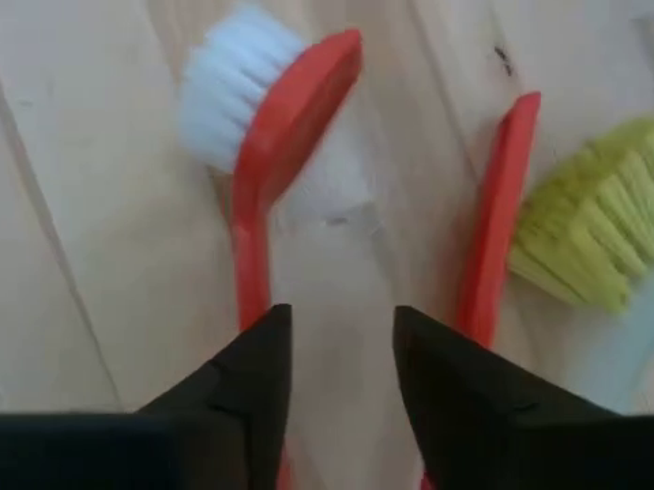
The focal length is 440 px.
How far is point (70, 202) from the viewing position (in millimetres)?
122

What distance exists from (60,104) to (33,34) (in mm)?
22

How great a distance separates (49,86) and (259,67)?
0.070 metres

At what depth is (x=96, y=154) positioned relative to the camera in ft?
0.406

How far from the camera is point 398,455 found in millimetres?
139

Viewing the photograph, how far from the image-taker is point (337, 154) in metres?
0.137

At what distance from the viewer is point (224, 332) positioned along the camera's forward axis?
129 millimetres

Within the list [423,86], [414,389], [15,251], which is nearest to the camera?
[414,389]

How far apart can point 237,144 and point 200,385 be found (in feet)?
0.177

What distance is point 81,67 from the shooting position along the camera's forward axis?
12.3cm

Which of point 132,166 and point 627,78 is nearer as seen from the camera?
point 132,166

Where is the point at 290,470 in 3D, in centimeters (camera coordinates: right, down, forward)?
(-1.1, 6.8, 13.3)

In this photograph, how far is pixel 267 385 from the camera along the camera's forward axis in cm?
7.0

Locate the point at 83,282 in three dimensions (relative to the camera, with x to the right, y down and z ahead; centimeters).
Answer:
(-7.0, 1.1, 12.3)

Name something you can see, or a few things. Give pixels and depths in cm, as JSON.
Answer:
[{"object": "yellow-green brush", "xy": [609, 217], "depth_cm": 12.3}]

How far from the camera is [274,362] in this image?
76mm

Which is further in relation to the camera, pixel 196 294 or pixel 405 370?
pixel 196 294

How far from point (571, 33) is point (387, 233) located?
0.095 meters
